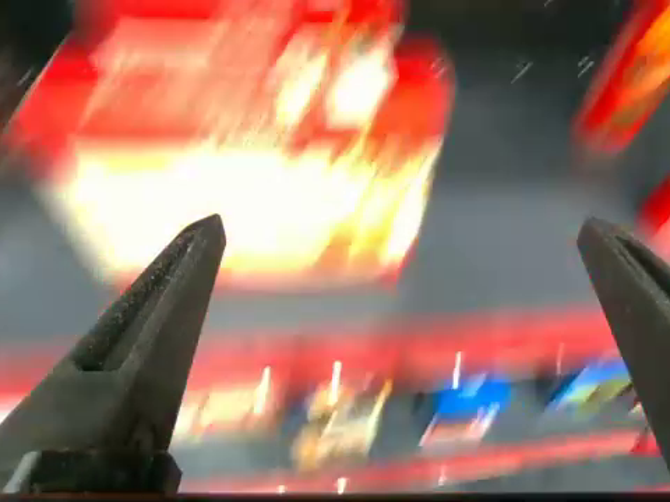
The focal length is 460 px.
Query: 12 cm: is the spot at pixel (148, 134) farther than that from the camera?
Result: yes
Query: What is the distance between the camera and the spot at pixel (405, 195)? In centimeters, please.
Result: 25.7
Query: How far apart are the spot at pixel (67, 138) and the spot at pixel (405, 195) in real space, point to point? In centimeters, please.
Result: 16.7
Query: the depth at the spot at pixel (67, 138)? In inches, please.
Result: 8.2
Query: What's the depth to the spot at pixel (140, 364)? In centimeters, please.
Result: 7.9
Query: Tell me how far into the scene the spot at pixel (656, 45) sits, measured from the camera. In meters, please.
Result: 0.382
